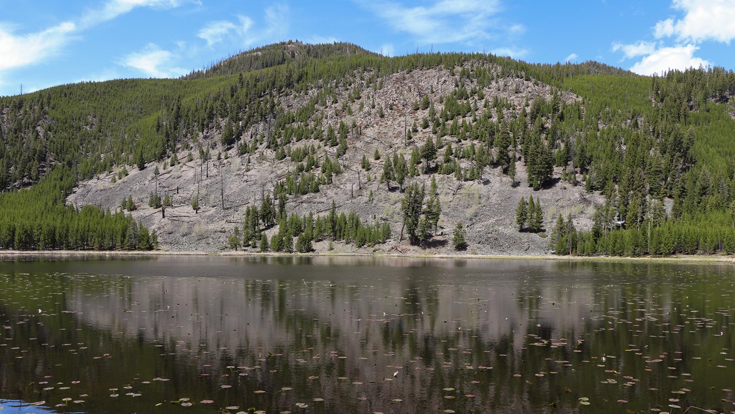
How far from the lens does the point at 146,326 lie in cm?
2909

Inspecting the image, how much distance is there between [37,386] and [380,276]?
54.3 meters

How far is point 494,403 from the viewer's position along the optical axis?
16.1 meters

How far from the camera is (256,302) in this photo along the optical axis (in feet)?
132

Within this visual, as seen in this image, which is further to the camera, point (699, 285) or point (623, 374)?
point (699, 285)

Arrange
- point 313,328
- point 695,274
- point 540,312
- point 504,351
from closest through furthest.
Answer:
1. point 504,351
2. point 313,328
3. point 540,312
4. point 695,274

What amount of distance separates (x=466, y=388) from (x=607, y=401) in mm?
4477

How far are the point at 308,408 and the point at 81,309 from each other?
26.7 meters

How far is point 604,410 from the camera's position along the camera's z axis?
15.6m

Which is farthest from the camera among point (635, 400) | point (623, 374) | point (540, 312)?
point (540, 312)

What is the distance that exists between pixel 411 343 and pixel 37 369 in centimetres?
1584

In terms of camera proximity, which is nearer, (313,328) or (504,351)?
(504,351)

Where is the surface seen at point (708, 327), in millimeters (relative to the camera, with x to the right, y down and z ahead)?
(19811, 6971, 29750)

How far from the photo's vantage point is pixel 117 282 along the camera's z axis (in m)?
57.9

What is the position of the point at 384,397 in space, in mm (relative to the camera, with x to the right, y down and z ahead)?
(550, 6267, 16875)

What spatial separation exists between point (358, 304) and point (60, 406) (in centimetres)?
2520

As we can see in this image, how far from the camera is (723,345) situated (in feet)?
80.6

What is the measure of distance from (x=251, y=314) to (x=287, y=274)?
1524 inches

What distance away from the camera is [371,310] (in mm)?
36625

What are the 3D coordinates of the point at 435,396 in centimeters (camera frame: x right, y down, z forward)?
(222, 624, 1684)

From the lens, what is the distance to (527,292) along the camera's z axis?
49375 mm

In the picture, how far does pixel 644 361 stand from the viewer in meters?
21.4

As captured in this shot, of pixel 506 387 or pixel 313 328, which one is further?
pixel 313 328
